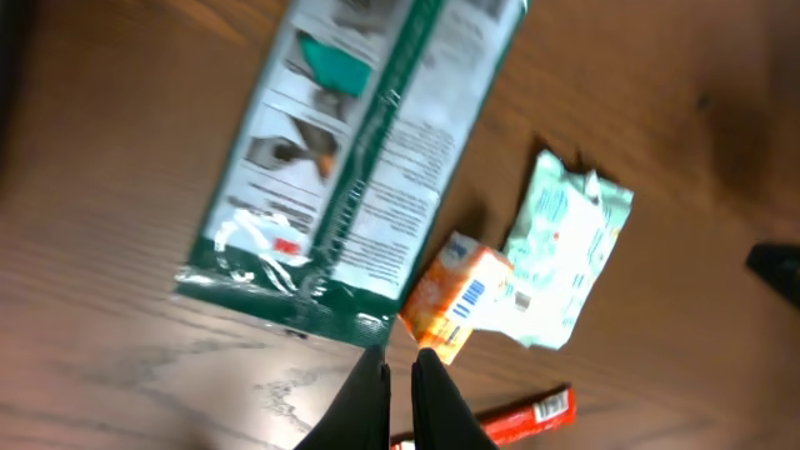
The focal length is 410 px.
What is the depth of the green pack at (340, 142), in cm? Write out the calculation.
True span: about 13.4 cm
Endpoints: (250, 104), (447, 187)
Apparent span = sqrt((447 - 250)^2 + (187 - 104)^2) = 214 px
Depth = focal length * true span / apparent span = 410 * 13.4 / 214 = 25.7 cm
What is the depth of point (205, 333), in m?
0.26
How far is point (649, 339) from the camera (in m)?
0.35
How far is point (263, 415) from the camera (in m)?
0.28
